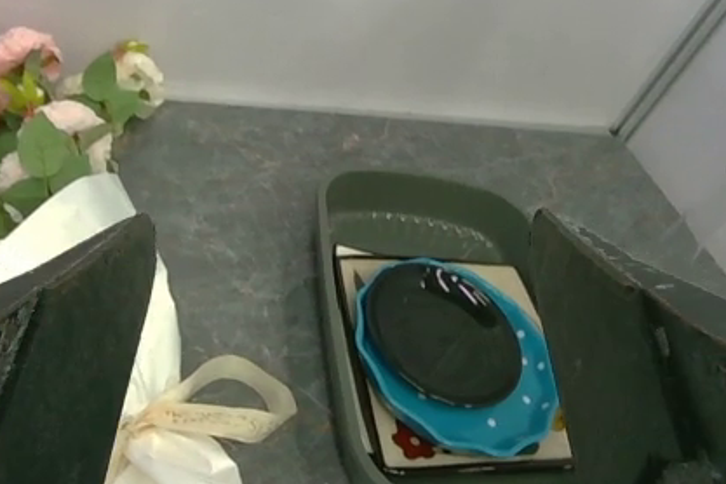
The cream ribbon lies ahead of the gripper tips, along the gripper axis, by three inches.
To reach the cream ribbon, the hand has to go left.
